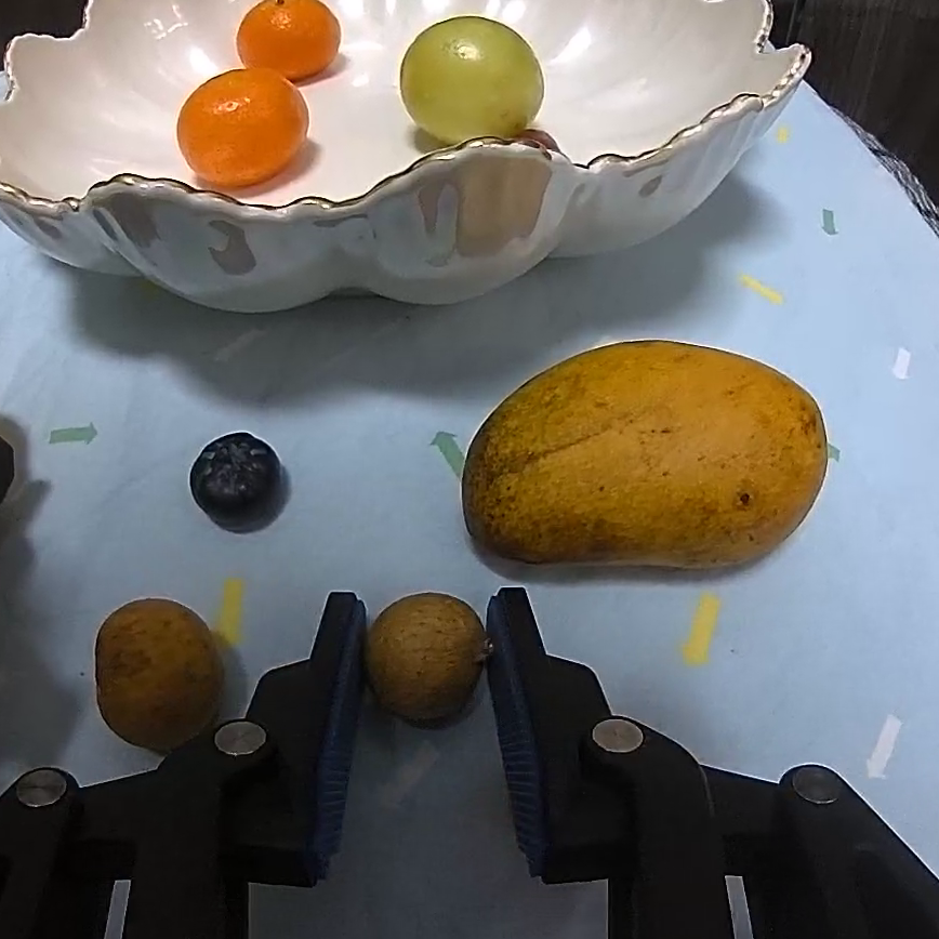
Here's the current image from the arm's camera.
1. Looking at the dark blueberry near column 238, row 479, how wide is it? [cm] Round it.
2
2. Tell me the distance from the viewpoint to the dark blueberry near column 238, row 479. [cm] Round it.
14
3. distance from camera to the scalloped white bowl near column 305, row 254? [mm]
129
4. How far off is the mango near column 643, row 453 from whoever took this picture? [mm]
114
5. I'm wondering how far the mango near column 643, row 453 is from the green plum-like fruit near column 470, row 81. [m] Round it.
0.14
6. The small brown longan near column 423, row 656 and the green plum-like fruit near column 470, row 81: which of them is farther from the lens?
green plum-like fruit
